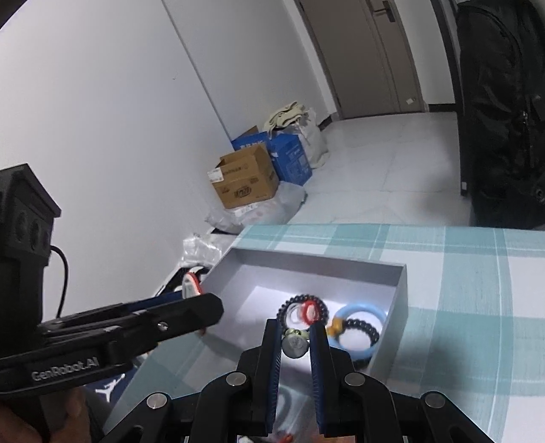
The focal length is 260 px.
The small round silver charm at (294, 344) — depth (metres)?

0.11

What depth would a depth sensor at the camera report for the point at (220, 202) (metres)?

1.35

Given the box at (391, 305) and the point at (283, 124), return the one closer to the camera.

box at (391, 305)

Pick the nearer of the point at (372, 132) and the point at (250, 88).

point at (250, 88)

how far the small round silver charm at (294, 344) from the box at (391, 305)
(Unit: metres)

0.07

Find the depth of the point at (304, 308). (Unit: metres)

0.23

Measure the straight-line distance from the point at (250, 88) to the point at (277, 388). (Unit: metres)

1.72

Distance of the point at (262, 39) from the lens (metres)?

1.60

